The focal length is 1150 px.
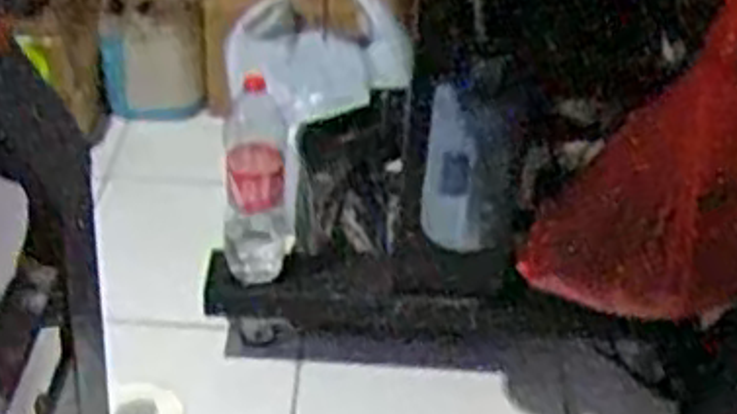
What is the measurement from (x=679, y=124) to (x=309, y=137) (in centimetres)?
64.9

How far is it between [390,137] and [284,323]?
14.24 inches

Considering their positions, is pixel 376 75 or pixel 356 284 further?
pixel 376 75

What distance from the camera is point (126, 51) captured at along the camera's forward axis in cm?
184.2

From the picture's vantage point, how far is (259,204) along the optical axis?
1.48 m

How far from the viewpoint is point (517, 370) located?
5.360 feet

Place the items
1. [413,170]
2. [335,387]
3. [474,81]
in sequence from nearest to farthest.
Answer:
[474,81] → [335,387] → [413,170]

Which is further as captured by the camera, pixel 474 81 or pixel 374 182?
pixel 374 182

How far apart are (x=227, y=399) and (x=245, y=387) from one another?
0.100 feet

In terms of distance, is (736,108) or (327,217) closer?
(736,108)

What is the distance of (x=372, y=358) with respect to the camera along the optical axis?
1.63 m

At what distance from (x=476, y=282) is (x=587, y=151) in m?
0.25

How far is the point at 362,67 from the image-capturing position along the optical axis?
6.138 feet

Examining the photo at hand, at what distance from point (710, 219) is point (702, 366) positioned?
27.1 cm

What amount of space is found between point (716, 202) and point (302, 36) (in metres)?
0.76

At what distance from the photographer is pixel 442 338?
163.3 cm

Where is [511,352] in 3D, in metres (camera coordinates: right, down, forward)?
(0.200, 0.205, 1.636)

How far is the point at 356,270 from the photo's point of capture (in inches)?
64.56

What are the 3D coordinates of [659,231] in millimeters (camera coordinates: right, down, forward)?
(344, 29, 1385)

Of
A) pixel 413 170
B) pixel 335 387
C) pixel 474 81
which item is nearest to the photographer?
pixel 474 81

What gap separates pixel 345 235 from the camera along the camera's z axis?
168.9 cm

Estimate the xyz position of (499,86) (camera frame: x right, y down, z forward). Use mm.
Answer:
(149, -138, 1330)

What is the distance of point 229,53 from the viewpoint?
1.89 metres
